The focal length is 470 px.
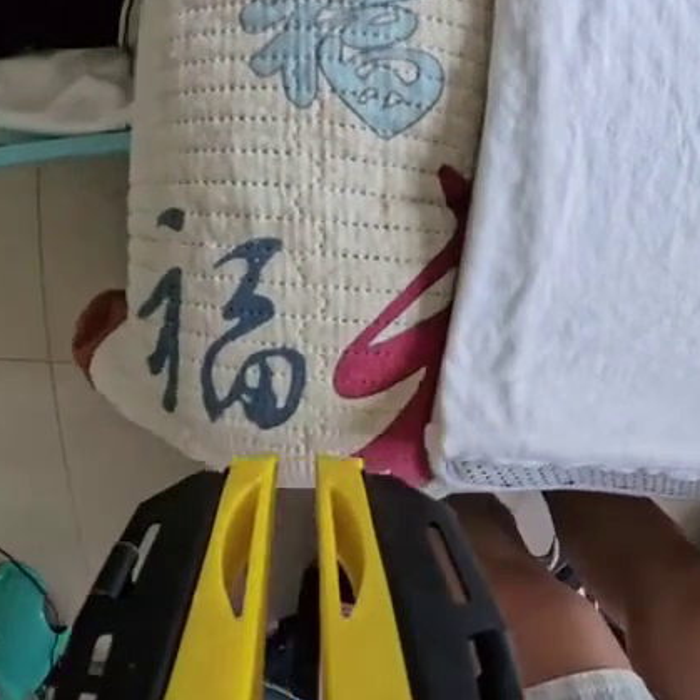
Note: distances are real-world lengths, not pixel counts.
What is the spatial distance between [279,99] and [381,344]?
0.11 metres

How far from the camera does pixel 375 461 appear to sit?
0.22m

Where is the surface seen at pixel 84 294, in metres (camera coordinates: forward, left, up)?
(0.631, 0.389, 0.097)

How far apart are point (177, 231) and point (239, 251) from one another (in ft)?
0.10

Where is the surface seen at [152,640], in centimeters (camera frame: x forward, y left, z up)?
(6.0, 3.1, -4.6)

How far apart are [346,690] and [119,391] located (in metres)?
0.25

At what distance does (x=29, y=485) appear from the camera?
716 mm

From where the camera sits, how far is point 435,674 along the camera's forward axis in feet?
0.20

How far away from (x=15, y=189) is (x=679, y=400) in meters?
0.79

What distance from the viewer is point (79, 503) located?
74.4cm

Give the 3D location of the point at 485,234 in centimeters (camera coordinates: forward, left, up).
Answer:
(18.5, -5.4, 4.7)

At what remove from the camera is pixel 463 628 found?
7.0cm

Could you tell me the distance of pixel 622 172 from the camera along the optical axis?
0.18m

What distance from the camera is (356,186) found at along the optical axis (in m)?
0.19

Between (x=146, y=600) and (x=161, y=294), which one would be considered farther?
(x=161, y=294)

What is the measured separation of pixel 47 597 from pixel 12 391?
530 mm

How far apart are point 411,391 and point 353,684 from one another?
15.6 cm

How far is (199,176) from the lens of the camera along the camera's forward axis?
187mm

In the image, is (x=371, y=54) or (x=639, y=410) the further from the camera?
(x=639, y=410)

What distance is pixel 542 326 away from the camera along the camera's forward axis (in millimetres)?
193

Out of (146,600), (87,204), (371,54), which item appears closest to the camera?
(146,600)

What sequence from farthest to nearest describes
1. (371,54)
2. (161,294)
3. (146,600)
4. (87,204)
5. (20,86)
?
1. (87,204)
2. (20,86)
3. (161,294)
4. (371,54)
5. (146,600)

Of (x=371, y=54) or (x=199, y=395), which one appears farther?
(x=199, y=395)
